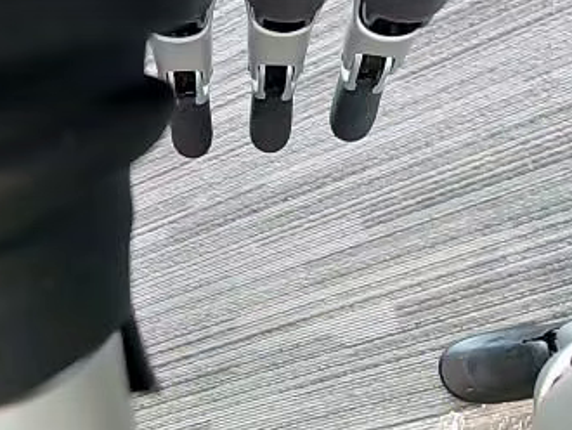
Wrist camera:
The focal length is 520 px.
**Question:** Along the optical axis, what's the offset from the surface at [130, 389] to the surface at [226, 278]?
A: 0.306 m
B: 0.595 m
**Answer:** B

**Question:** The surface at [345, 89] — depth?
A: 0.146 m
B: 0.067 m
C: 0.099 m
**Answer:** A

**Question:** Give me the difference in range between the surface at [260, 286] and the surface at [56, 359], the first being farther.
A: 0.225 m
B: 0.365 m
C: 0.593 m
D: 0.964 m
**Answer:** C

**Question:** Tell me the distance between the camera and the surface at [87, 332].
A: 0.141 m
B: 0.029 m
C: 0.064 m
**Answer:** C

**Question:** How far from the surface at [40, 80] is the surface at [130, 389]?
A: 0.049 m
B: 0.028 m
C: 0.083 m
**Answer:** A

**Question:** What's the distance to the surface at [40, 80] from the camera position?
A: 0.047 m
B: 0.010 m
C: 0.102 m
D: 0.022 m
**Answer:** A

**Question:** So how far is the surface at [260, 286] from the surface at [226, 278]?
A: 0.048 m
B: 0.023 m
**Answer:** A

